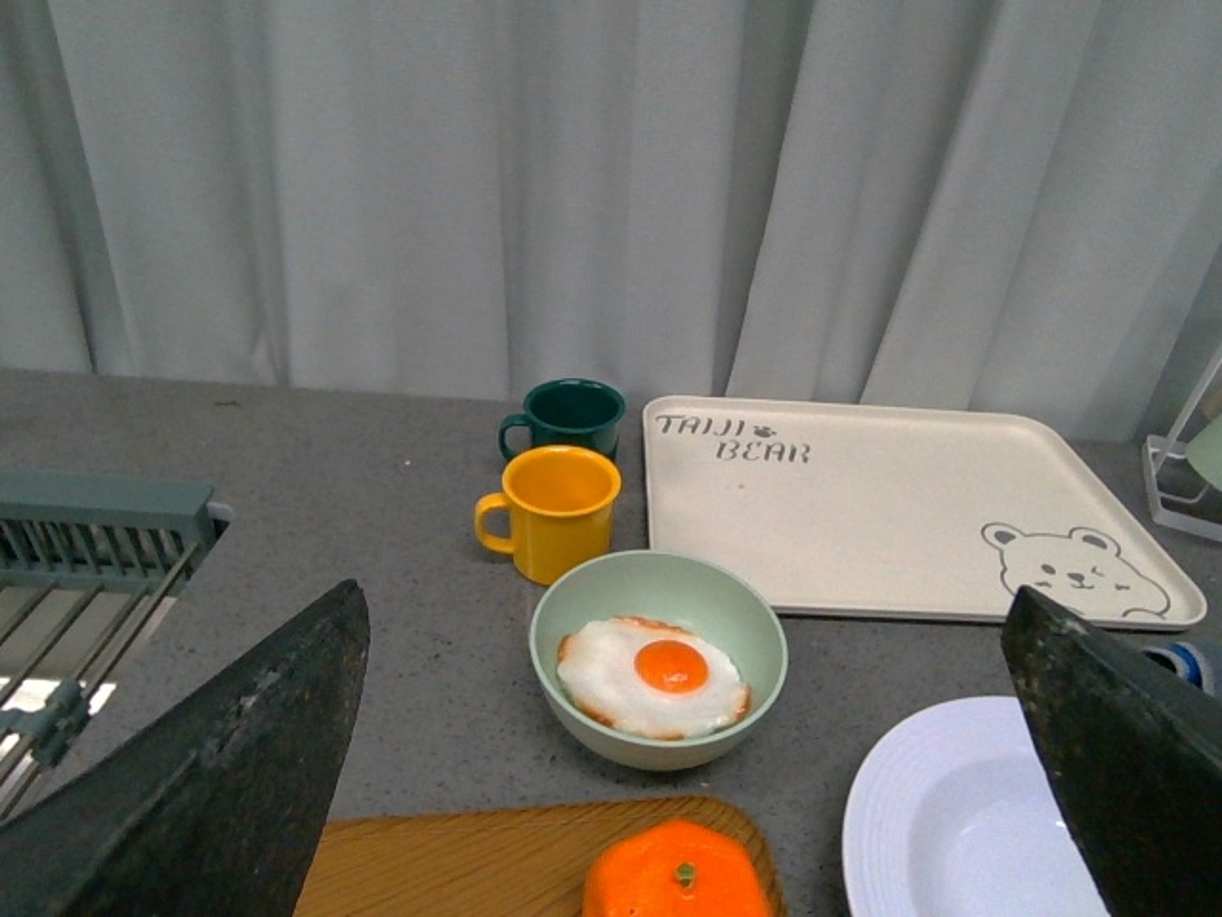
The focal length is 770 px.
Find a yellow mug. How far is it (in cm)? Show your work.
Location: (558, 495)
Edge pixels: (515, 562), (597, 454)
Size in pixels = √((597 − 515)² + (562 − 454)²) = 136 px
Actual size ≈ 9.1 cm
Distance = focal length × actual size / size in pixels = 770 × 9.1 / 136 = 51.5 cm
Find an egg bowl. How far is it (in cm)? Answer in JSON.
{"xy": [680, 591], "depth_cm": 45.9}
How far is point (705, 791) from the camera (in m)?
0.391
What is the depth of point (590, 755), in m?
0.405
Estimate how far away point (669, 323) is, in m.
0.675
